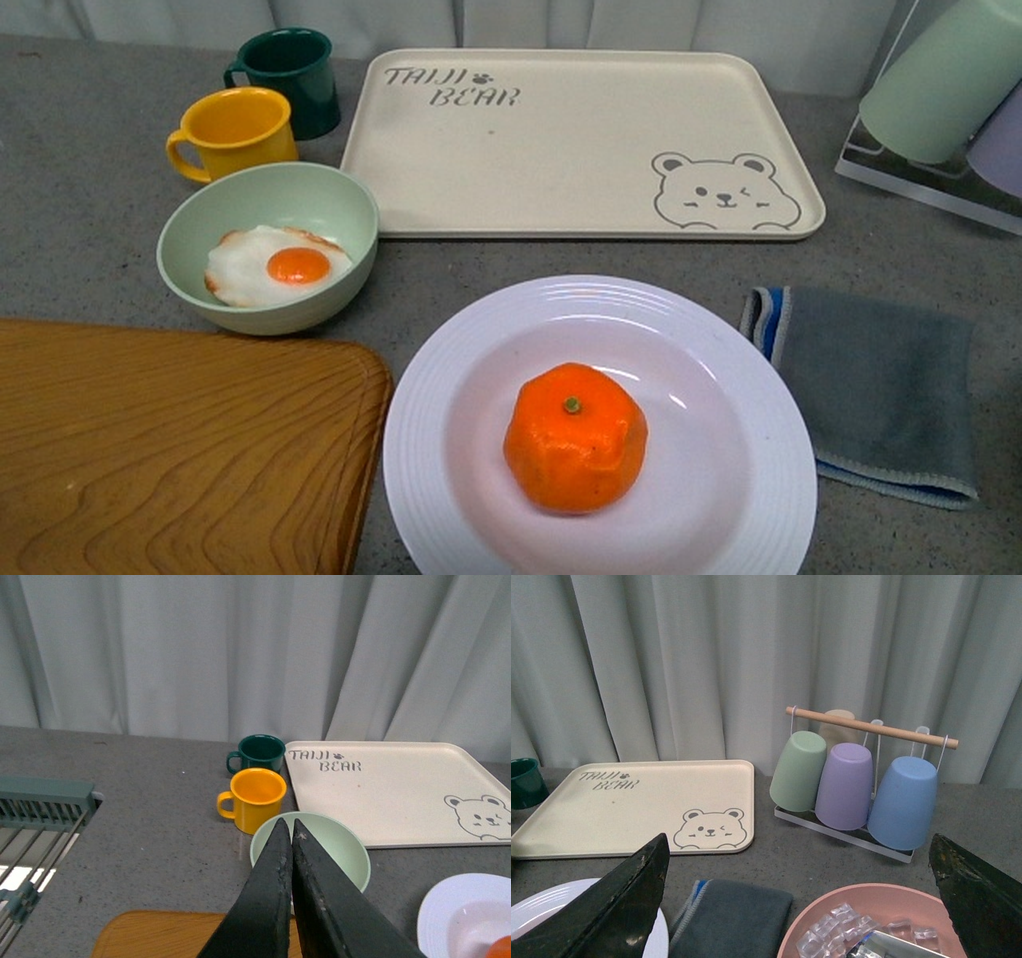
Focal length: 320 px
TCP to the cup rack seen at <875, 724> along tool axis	36.4cm.
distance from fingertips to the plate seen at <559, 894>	40.9cm.
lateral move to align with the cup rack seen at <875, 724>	15.1cm right.
